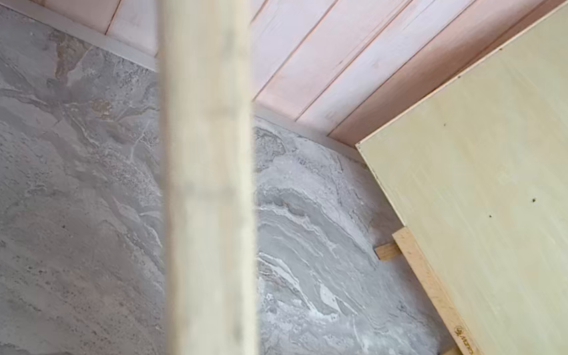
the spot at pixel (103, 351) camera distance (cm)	33.4
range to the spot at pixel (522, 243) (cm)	54.7
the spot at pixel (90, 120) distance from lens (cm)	42.4
